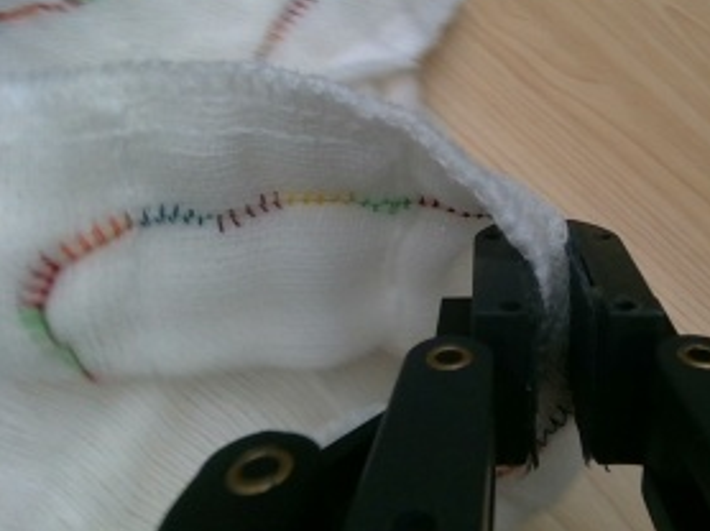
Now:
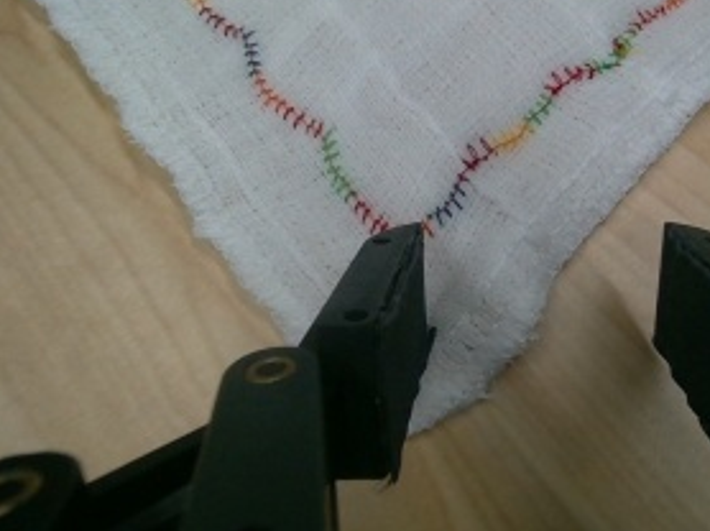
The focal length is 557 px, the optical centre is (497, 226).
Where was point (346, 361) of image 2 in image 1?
on the gripper
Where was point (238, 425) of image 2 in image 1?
on the gripper
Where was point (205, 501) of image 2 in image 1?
on the gripper
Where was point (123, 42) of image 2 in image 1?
out of view
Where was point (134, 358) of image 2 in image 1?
out of view
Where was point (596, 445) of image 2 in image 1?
out of view
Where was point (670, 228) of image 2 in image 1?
on the gripper
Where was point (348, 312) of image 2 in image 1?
on the gripper
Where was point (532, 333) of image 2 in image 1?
out of view
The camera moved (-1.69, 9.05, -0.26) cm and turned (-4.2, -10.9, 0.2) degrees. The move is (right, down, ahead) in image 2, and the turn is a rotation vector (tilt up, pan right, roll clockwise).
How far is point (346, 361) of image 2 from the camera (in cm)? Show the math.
In image 1: it moves with the camera, so can't triangulate
Estimated depth ≈ 6.8 cm
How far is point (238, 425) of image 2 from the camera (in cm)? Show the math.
In image 1: it moves with the camera, so can't triangulate
Estimated depth ≈ 5.6 cm
